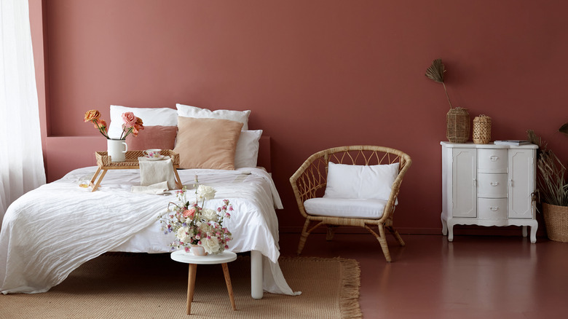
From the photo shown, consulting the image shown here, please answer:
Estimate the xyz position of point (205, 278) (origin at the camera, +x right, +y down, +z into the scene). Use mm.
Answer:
(-513, 780, 3965)

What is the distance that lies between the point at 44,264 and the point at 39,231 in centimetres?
19

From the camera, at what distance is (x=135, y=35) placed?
5.45 metres

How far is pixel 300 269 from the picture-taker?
13.8 feet

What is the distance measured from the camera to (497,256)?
4594mm

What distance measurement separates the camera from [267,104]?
5.45 metres

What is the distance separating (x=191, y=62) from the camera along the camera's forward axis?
5.45 m

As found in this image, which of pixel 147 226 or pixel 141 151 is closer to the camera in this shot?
pixel 147 226

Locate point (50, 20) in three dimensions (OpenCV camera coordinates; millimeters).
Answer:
(-2097, -1253, 5441)

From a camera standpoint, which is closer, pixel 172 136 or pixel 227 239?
pixel 227 239

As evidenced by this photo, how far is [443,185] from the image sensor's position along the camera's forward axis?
17.3 feet

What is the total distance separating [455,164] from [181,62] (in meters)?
2.56

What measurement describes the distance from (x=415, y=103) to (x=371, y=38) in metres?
0.69

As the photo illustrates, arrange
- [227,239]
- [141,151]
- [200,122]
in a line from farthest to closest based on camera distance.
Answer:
[200,122], [141,151], [227,239]

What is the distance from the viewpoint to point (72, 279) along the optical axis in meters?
3.92

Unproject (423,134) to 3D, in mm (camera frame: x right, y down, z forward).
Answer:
(1240, -223, 5387)

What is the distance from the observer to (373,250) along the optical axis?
481cm

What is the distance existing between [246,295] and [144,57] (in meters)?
2.73

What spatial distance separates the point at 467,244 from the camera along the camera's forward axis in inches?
198

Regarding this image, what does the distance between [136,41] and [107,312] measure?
114 inches

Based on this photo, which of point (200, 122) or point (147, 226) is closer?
point (147, 226)

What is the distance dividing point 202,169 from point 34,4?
220cm

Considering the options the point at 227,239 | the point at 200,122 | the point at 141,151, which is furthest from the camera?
the point at 200,122
